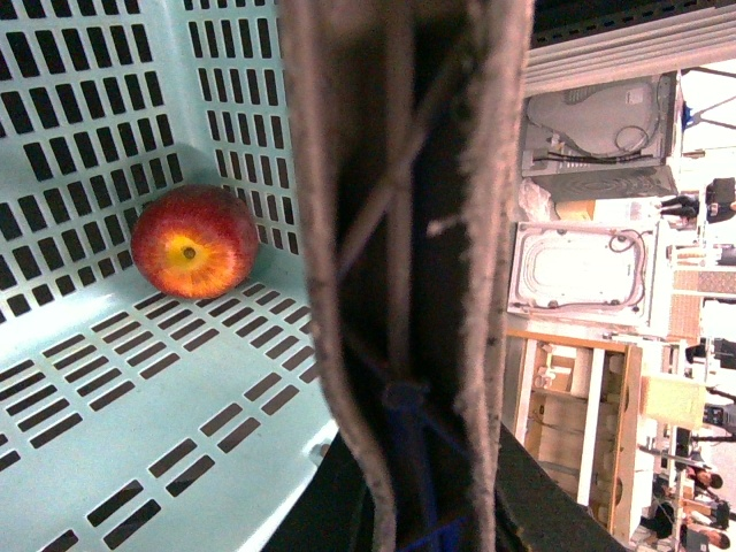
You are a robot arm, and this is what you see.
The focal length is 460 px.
### What's the distance to the spot at pixel (243, 407) from the camera position (metres)? Number only.
0.240

### How much distance separates the camera from the spot at pixel (231, 484) (metres)? Number only.
0.206

### Is the separation between the spot at pixel (185, 50) and the camera under 0.2 m? (yes/no)
No.

### Estimate depth: the spot at pixel (228, 165). Measure in metres. Number only.
0.311

### Need the farther of the spot at pixel (198, 154) and the spot at pixel (244, 443) from the camera.
spot at pixel (198, 154)

### is the spot at pixel (240, 464) further away than 0.5 m from cam
(yes/no)
No.

### How long would a straight line from the spot at pixel (231, 484) to the spot at pixel (244, 443) be (metres)? Number only.
0.021

